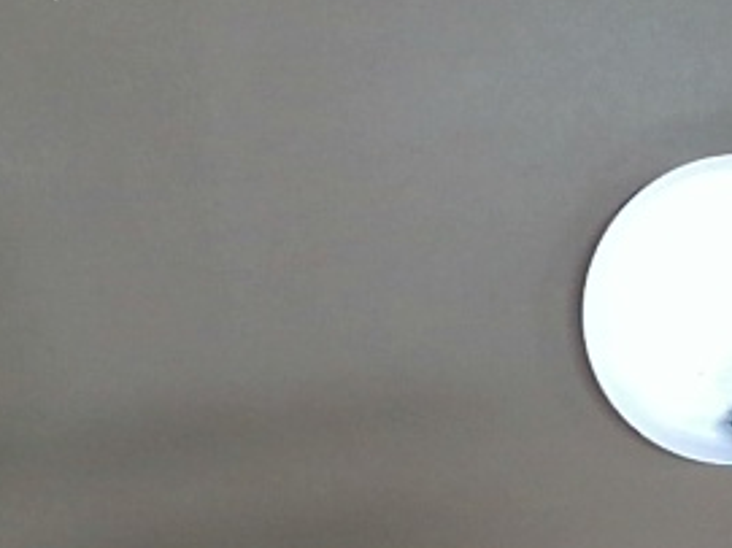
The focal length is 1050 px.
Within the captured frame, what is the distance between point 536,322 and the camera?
62.9 cm

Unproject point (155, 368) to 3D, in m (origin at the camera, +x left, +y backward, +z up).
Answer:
(0.128, -0.653, -0.059)

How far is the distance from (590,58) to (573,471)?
25.0cm

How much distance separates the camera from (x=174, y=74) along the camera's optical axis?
2.104 ft

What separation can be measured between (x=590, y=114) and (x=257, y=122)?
198mm

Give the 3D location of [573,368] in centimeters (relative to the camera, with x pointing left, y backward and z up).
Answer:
(-12.7, -62.8, -5.8)

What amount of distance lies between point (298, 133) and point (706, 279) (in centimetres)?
25.9

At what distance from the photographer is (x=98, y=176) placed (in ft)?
2.13

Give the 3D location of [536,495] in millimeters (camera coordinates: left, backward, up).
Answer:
(-106, -634, -137)

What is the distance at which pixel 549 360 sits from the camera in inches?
24.76

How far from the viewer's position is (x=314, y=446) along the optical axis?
0.65 m

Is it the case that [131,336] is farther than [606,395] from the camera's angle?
Yes

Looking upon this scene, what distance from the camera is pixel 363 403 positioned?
641mm

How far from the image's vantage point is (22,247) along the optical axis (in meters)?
0.66

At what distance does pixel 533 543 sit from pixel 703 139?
0.880 ft

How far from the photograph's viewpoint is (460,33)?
624 millimetres

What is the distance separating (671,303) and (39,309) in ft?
1.26

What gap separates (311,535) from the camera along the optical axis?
25.56 inches

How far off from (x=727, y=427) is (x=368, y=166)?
26.9cm
